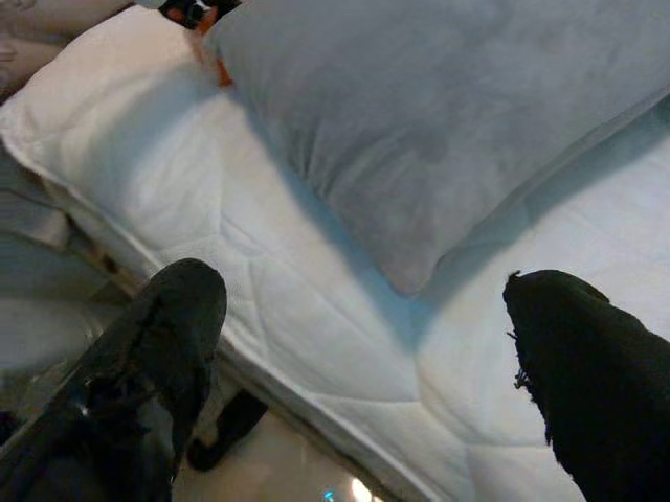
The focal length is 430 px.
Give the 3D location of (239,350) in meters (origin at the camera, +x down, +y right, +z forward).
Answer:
(0.084, -0.079, 0.347)

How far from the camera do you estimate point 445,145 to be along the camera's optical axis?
0.659 feet

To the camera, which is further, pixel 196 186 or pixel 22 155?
pixel 22 155

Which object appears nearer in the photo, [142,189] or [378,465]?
[378,465]

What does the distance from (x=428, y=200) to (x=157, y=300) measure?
0.152 m

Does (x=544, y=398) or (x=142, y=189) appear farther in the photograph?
(x=142, y=189)

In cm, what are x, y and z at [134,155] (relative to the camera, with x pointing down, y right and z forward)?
(-9.0, -19.6, 41.4)

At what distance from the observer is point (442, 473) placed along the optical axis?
0.864ft

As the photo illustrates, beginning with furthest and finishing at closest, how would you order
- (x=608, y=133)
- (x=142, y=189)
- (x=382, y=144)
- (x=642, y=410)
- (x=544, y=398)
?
(x=142, y=189), (x=608, y=133), (x=382, y=144), (x=544, y=398), (x=642, y=410)

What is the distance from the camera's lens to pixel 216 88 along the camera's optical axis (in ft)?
1.351

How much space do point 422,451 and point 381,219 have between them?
156 millimetres

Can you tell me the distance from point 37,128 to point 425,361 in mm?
490

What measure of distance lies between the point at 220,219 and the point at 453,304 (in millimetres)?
196

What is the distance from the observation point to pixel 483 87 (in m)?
0.198

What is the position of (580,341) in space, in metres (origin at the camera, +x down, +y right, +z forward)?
(0.016, 0.042, 0.074)

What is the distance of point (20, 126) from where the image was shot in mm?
480

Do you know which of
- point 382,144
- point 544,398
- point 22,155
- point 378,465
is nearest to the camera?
point 544,398

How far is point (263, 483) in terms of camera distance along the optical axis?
0.826 meters

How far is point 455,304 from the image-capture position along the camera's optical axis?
0.897 feet

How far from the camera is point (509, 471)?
0.243 meters

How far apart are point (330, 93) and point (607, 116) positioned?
15.1 cm

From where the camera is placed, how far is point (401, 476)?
0.971 ft
